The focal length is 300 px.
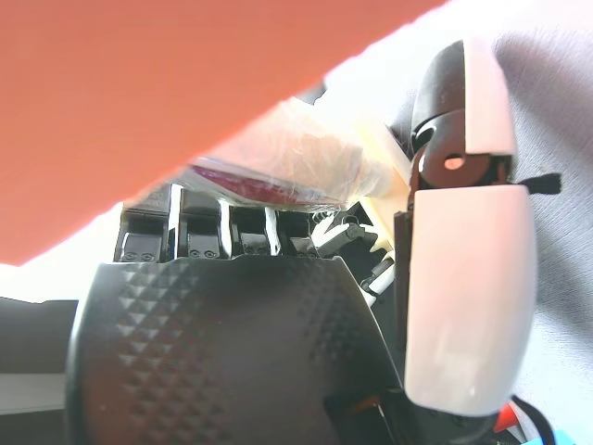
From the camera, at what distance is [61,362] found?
65.94 inches

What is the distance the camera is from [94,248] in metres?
0.619
